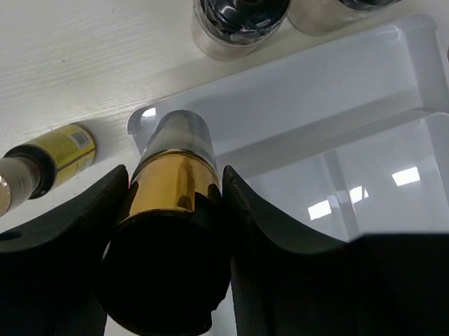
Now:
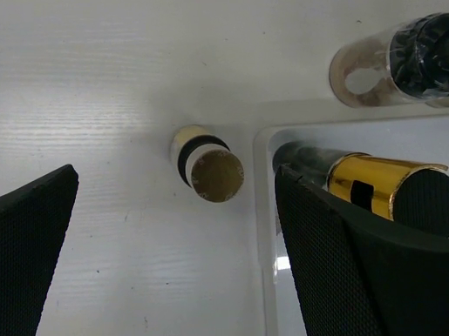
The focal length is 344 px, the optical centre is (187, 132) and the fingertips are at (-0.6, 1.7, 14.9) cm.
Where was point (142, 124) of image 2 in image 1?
[21, 136]
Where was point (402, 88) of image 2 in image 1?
[220, 38]
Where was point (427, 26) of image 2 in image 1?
out of view
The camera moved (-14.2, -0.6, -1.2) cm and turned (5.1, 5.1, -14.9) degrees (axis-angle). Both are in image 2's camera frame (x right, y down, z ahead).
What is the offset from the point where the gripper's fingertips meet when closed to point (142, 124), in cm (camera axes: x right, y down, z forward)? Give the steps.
Same point in image 1: (21, 136)
Lens distortion: small
Without the rotation = (21, 136) rotated by (-5.1, -5.1, 14.9) degrees = (-17, 118)
Disparity in x = -17 − 142 = -159 px
Pixels from centre = -17 − 187 = -204 px
Depth = (focal length × move right − pixels from centre × move ahead) ÷ disparity = (344 × (-14.2) − (-204) × (-1.2)) ÷ (-159) = (-4884.8 − 244.8) ÷ (-159) = -5129.6 ÷ (-159) = 32.3 cm
Right of the camera = (x − centre x) × depth ÷ focal length = (142 − 187) × 32.3 ÷ 344 = -4.2 cm
Down from the camera = (y − centre y) × depth ÷ focal length = (124 − 132) × 32.3 ÷ 344 = -0.8 cm
Offset = (right, down, depth) − fingertips = (-4.2, -0.8, 32.3) − (-0.6, 1.7, 14.9) = (-3.6, -2.5, 17.4) cm
If I closed now, would that point be between the fingertips? no
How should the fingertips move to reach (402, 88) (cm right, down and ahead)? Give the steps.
Same point in image 1: (220, 38)
Lens distortion: small
Without the rotation = (220, 38) rotated by (-5.1, -5.1, 14.9) degrees = (208, 78)
Disparity in x = 208 − 402 = -194 px
Pixels from centre = 208 − 187 = 21 px
Depth = (focal length × move right − pixels from centre × move ahead) ÷ disparity = (344 × (-14.2) − 21 × (-1.2)) ÷ (-194) = (-4884.8 − (-25.2)) ÷ (-194) = -4859.6 ÷ (-194) = 25.0 cm
Right of the camera ≈ 15.8 cm
Down from the camera ≈ -3.2 cm
Offset = (right, down, depth) − fingertips = (15.8, -3.2, 25.0) − (-0.6, 1.7, 14.9) = (16.4, -4.9, 10.1) cm
If I closed now, would that point be between the fingertips? no
